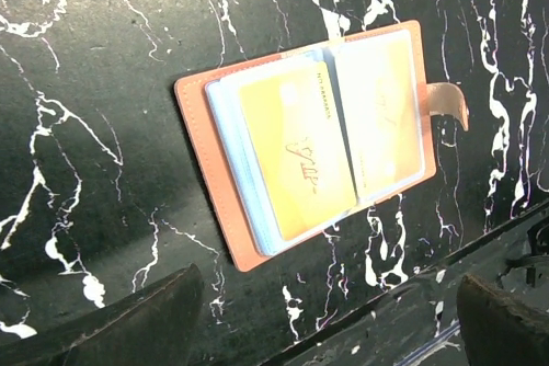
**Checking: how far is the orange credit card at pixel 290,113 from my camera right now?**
The z-distance from the camera to the orange credit card at pixel 290,113 is 22.2 cm.

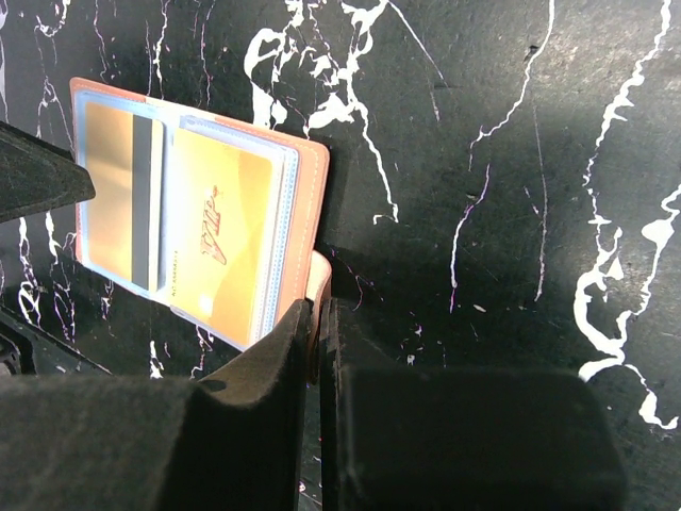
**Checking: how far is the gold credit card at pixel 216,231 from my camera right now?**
The z-distance from the camera to the gold credit card at pixel 216,231 is 18.0 cm.

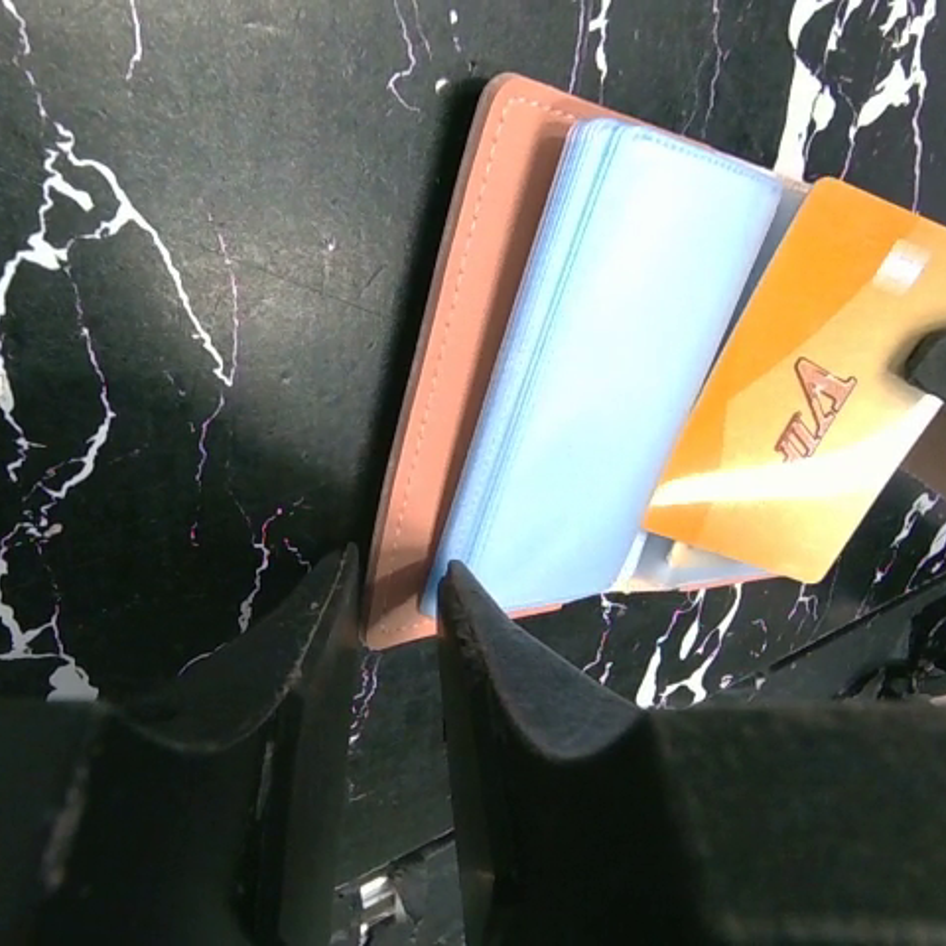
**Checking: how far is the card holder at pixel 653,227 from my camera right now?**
The z-distance from the camera to the card holder at pixel 653,227 is 13.5 cm.

